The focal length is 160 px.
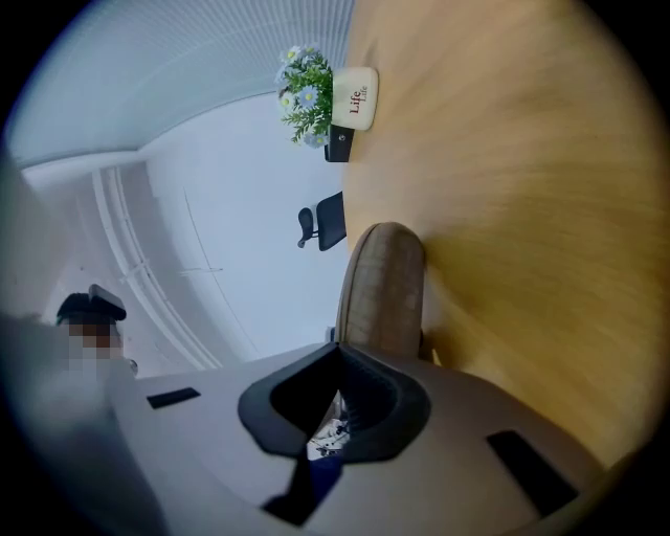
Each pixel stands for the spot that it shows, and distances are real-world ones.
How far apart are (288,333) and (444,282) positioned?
2360 mm

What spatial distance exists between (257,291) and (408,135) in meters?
1.944

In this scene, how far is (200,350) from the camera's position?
1.667m

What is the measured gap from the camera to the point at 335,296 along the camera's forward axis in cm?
184.9

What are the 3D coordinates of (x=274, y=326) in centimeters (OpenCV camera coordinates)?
(-90.3, 81.3, 203.7)

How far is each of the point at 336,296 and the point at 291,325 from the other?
78.5 cm

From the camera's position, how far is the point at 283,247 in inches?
58.04

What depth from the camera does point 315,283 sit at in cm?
172.5

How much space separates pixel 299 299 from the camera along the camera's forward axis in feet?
5.996

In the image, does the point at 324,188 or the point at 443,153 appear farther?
the point at 324,188

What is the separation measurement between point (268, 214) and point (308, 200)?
14.86 inches

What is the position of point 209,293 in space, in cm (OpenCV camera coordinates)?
(-167.3, 33.5, 169.3)

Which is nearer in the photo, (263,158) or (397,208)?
(397,208)

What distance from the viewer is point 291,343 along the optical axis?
7.451 ft

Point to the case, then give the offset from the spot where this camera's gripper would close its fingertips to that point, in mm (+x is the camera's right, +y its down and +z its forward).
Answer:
(385, 289), offset (43, -36, 14)

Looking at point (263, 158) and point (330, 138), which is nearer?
point (330, 138)

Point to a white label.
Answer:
[354, 99]

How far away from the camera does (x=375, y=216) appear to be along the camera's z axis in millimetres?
316

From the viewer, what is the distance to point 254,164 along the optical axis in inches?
41.76
